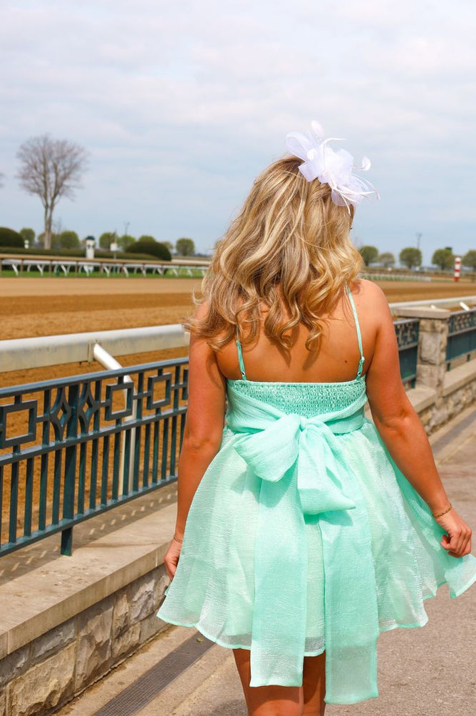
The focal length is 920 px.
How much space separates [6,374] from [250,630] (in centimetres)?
633

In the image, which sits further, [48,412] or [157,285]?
[157,285]

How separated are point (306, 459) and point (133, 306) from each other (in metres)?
19.0

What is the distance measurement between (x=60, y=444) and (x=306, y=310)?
174 cm

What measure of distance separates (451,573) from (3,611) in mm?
1486

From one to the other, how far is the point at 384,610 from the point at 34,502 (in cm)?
355

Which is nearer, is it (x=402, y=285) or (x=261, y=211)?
(x=261, y=211)

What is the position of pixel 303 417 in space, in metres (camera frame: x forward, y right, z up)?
(2.18, 0.15, -0.14)

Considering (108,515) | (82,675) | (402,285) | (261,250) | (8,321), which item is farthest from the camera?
(402,285)

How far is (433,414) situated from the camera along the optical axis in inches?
372

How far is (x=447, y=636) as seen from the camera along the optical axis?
414cm

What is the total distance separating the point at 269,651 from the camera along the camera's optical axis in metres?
2.07

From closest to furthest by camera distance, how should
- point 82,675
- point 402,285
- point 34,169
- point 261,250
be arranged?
point 261,250
point 82,675
point 402,285
point 34,169

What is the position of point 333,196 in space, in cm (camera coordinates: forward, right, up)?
(215, 22, 38)

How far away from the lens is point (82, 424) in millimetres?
3713

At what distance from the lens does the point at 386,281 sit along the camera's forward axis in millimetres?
66114

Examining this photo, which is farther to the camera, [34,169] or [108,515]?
[34,169]

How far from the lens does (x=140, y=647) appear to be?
394 centimetres

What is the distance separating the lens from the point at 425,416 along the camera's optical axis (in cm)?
911

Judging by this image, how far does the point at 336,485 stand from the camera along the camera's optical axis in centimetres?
211

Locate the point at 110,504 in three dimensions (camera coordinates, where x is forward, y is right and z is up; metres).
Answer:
(4.15, -0.57, -0.66)

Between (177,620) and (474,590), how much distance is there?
298 cm

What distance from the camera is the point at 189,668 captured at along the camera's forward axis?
3.77m
